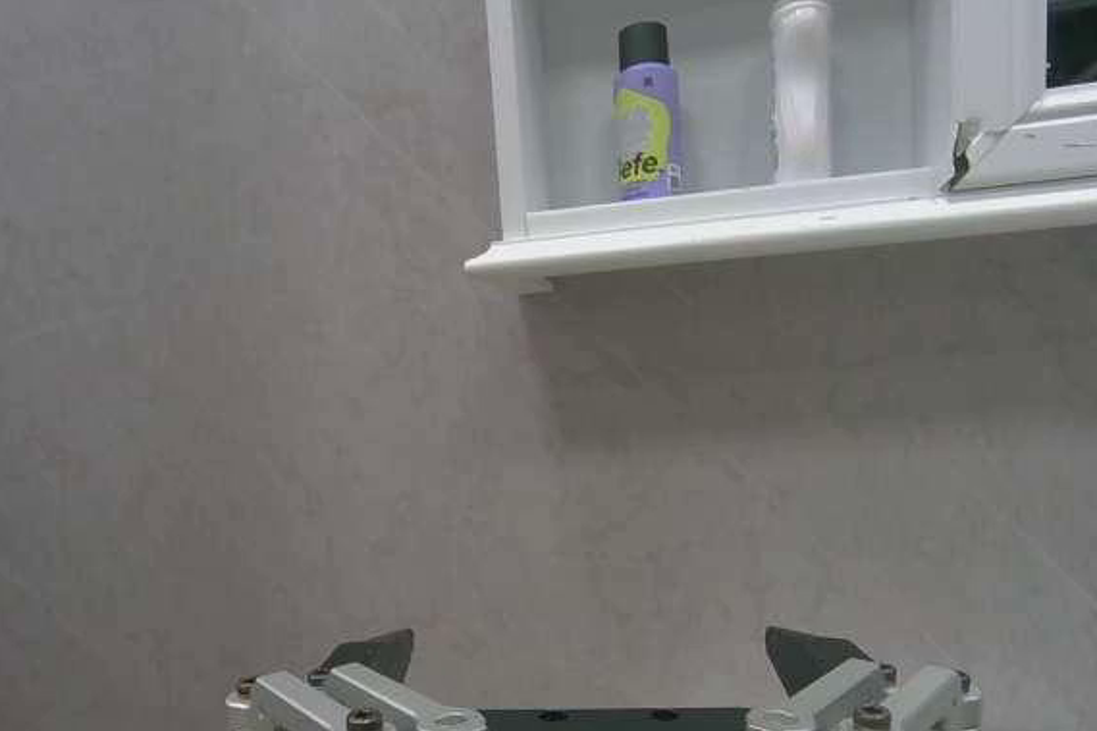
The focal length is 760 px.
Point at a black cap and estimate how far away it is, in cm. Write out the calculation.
Position in the image: (646, 39)
Edges: (619, 45), (668, 45)
Size in the image = 668 - 619 = 49 px
Real size ≈ 3.2 cm
Depth = focal length × real size / size in the image = 760 × 3.2 / 49 = 49.6 cm
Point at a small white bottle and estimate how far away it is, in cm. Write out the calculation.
Position in the image: (804, 49)
Edges: (774, 89), (830, 89)
Size in the image = 830 - 774 = 56 px
Real size ≈ 3.5 cm
Depth = focal length × real size / size in the image = 760 × 3.5 / 56 = 47.5 cm
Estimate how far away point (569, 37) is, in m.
0.562
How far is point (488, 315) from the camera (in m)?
0.609
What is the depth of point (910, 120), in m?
0.517
